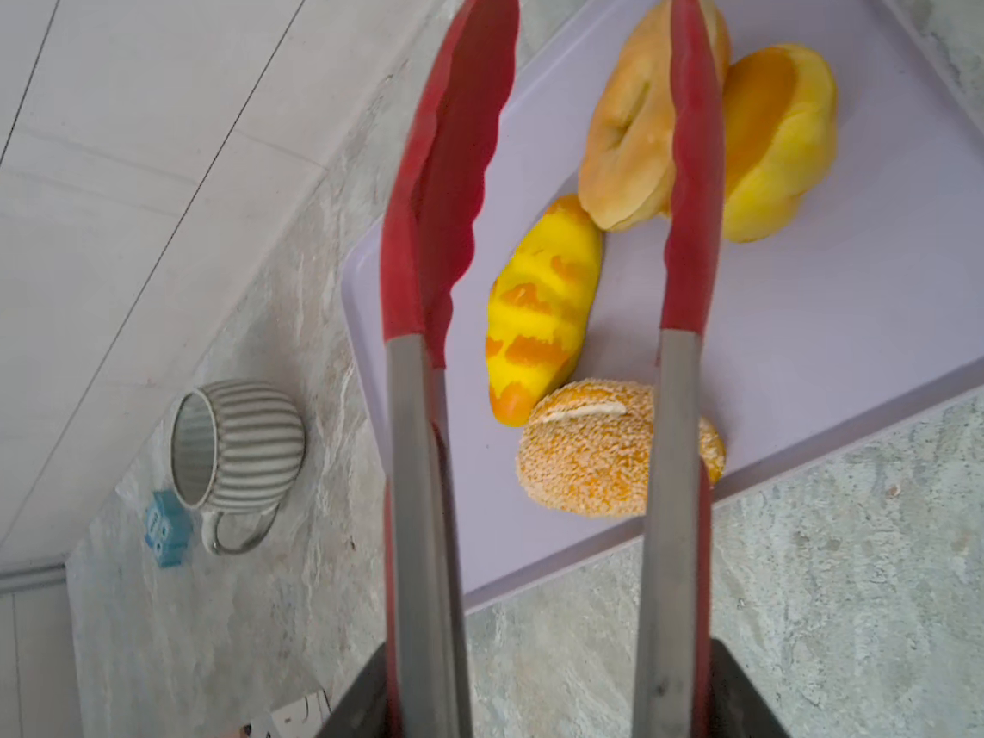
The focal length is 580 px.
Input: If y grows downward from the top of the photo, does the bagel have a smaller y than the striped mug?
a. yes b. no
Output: a
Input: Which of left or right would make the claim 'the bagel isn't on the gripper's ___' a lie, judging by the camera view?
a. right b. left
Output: a
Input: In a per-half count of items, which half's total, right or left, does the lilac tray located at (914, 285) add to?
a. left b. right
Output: b
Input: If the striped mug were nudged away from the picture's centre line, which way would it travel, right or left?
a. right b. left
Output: b
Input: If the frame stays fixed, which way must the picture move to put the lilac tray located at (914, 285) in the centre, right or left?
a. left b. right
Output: a
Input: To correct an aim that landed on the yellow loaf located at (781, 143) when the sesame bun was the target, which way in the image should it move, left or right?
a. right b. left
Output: b
